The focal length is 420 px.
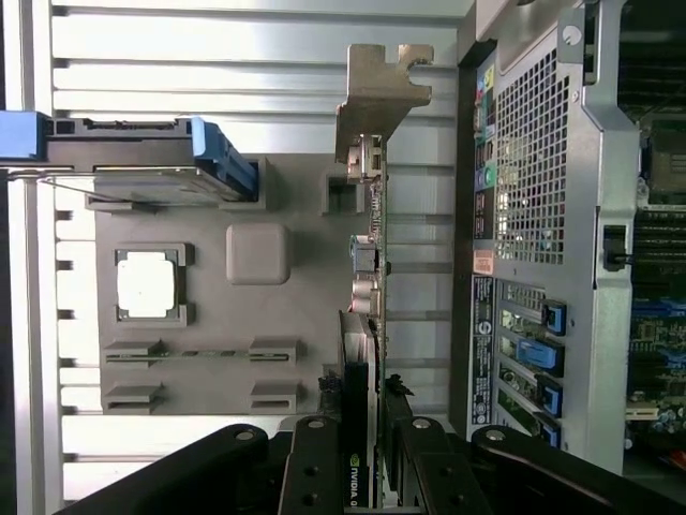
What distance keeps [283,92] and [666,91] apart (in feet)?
0.984

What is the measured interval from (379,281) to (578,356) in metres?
0.113

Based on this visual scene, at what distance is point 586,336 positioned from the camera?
0.186 meters

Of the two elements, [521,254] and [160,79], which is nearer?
[521,254]

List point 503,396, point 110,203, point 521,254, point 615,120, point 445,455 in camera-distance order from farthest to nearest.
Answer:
point 503,396, point 110,203, point 521,254, point 615,120, point 445,455

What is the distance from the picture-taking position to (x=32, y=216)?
33.8 centimetres

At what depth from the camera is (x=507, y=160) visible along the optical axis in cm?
27.3

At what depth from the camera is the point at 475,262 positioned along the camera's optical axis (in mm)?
325

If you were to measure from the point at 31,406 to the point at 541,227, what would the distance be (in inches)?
16.02

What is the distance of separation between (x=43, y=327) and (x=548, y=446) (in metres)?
0.382

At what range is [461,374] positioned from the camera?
33.7cm

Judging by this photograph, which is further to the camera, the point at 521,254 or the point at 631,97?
the point at 631,97

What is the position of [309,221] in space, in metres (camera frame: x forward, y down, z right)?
(0.338, -0.033, -0.026)

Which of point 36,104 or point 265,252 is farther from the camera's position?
point 36,104

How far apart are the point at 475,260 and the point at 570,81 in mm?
152

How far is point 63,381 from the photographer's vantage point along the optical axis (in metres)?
0.344

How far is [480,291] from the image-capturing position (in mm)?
332

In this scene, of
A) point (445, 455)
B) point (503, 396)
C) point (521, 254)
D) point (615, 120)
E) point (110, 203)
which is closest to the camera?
point (445, 455)

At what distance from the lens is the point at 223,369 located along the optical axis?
13.37 inches

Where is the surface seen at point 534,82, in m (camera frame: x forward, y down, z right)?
(0.236, -0.102, 0.108)

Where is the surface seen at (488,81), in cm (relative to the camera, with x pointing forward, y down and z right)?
(30.2, -13.1, 10.5)

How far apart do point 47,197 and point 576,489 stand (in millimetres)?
393

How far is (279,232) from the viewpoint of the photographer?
0.199m
